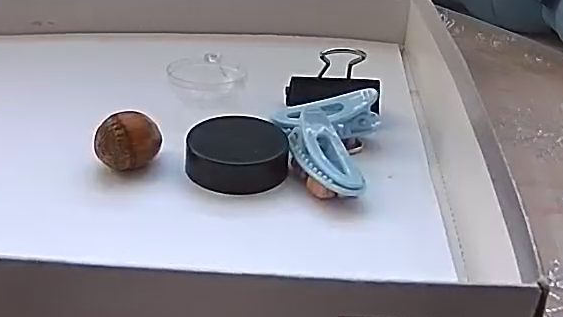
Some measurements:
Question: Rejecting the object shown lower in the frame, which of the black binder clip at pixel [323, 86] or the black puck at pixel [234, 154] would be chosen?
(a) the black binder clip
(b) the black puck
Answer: (a) the black binder clip

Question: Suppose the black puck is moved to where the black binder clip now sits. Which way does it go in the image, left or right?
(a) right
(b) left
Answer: (a) right

